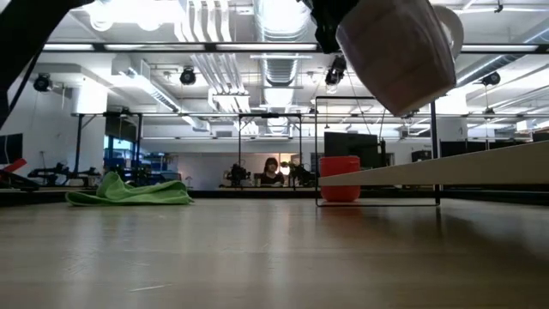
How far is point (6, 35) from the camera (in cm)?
36.0
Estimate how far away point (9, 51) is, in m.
0.369
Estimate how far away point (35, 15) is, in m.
0.370
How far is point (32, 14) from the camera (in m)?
0.365
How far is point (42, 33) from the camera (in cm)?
39.0
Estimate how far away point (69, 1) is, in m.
0.390
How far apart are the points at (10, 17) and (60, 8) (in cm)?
5.8
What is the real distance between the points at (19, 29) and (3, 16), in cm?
2.6
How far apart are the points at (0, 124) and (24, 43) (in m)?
0.123
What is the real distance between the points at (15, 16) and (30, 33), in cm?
2.3
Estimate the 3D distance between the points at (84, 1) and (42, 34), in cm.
7.5
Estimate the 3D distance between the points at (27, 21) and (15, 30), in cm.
1.8
